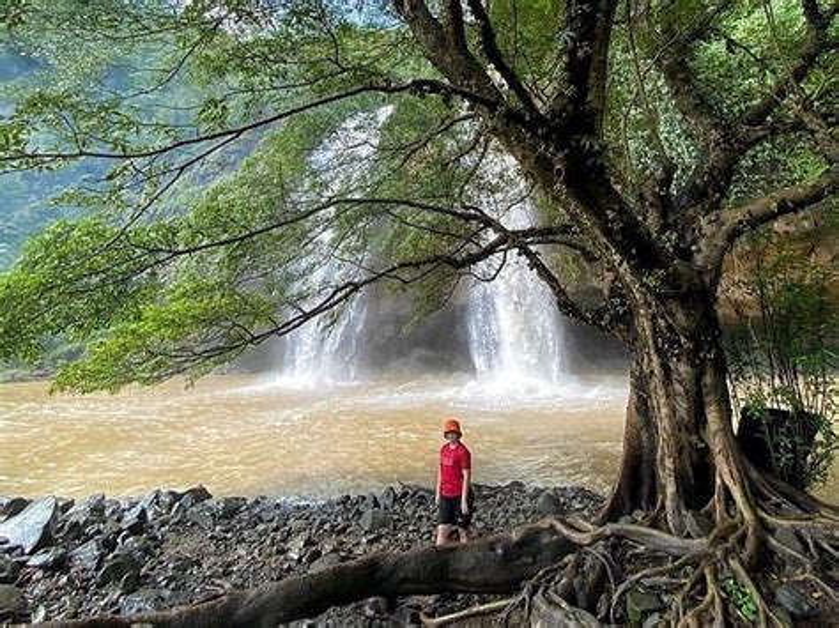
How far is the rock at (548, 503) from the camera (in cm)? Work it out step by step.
Edges: (549, 490), (549, 515)
Actual size ~ 24.0 cm
Size in the image = 515 - 490 = 25 px
Focal length ~ 670 px
Depth = focal length * actual size / size in the image = 670 * 24.0 / 25 = 643.2 cm
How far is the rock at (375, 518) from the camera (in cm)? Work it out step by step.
Edges: (359, 521), (392, 521)
Actual size ~ 30.5 cm
Size in the image = 392 - 359 = 33 px
Depth = focal length * actual size / size in the image = 670 * 30.5 / 33 = 619.2 cm
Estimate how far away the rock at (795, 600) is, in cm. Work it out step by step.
Edges: (778, 585), (808, 615)
Actual size ~ 21.3 cm
Size in the image = sqrt((808 - 778)**2 + (615 - 585)**2) = 42 px
Depth = focal length * actual size / size in the image = 670 * 21.3 / 42 = 339.8 cm
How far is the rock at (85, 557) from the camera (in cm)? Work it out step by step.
Edges: (69, 555), (103, 554)
Actual size ~ 29.4 cm
Size in the image = sqrt((103 - 69)**2 + (555 - 554)**2) = 34 px
Depth = focal length * actual size / size in the image = 670 * 29.4 / 34 = 579.4 cm
